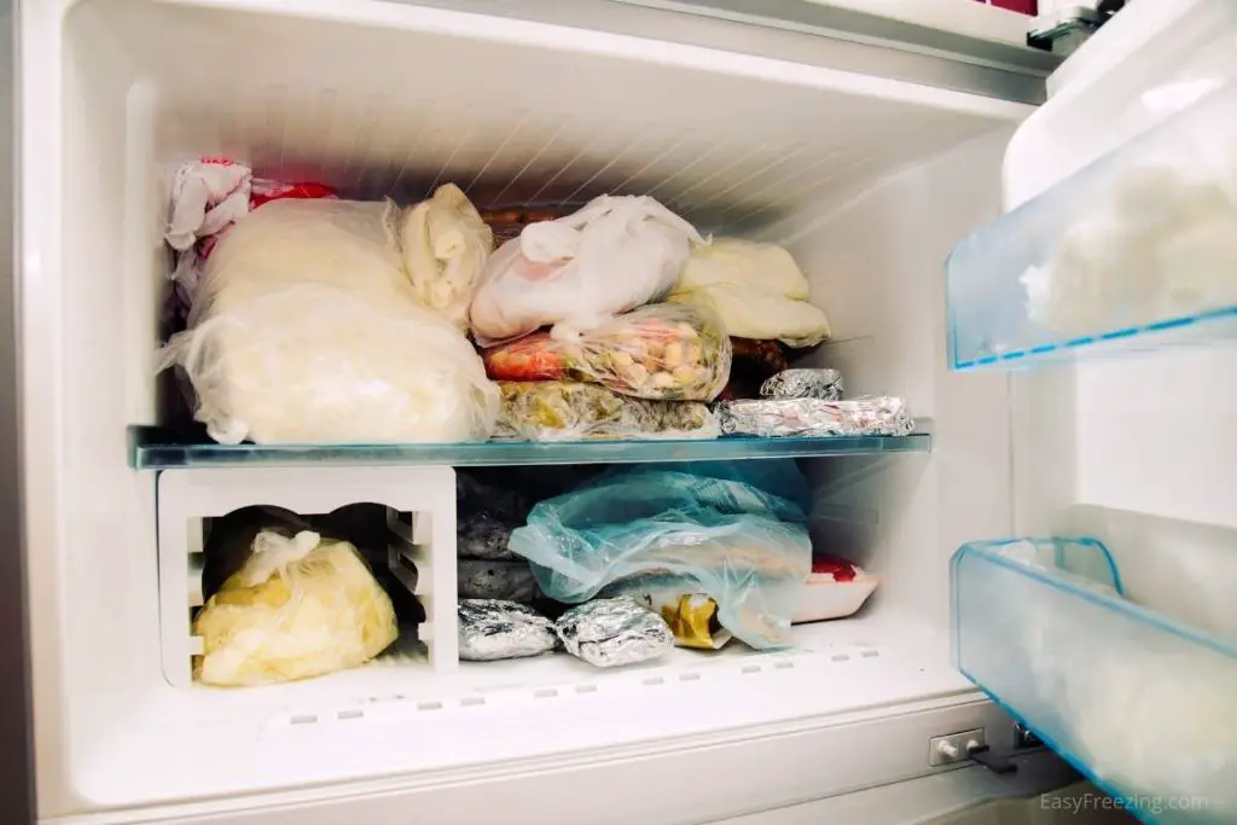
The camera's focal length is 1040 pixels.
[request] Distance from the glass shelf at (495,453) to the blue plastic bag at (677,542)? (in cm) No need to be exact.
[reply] 16 centimeters
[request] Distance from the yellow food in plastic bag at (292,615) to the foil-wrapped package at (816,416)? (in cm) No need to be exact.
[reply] 37 centimeters
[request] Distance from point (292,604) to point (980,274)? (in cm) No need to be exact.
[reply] 45 centimeters
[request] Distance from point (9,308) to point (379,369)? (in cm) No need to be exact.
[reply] 21 centimeters
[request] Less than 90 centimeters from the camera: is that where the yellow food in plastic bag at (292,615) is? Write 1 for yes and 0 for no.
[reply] 1
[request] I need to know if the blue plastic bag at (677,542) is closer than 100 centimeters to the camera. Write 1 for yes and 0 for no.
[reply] 1
